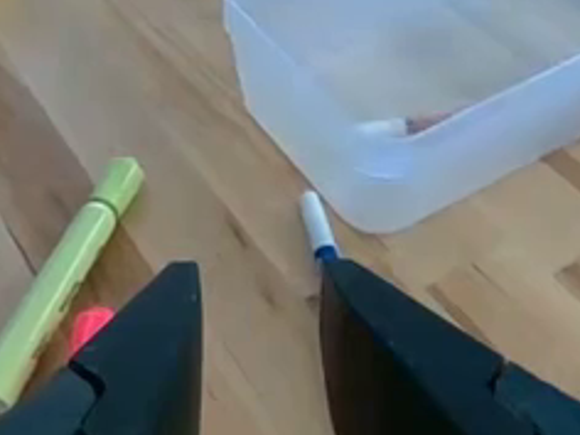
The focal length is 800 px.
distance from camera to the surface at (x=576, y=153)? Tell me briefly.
It's roughly 37.8 cm from the lens.
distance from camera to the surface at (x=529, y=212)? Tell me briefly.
It's roughly 35.5 cm from the lens.
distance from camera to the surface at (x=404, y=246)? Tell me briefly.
It's roughly 34.1 cm from the lens.
